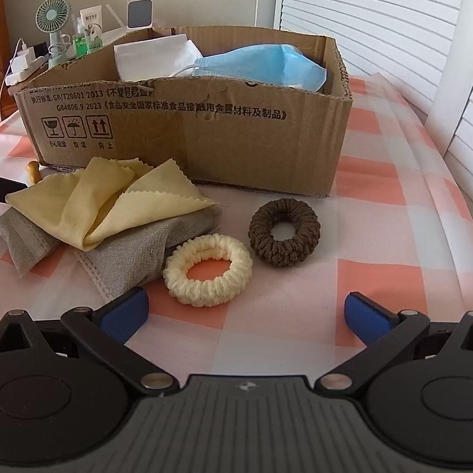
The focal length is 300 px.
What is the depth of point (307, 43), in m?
0.338
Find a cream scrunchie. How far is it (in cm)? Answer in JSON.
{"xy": [213, 292], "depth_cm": 14.6}
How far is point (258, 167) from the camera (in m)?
0.196
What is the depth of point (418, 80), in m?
0.374
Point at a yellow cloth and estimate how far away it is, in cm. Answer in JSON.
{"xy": [82, 207], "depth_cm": 15.7}
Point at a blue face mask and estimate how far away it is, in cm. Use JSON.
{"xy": [268, 64], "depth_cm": 27.9}
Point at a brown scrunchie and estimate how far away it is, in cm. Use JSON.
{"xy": [285, 253], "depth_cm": 16.4}
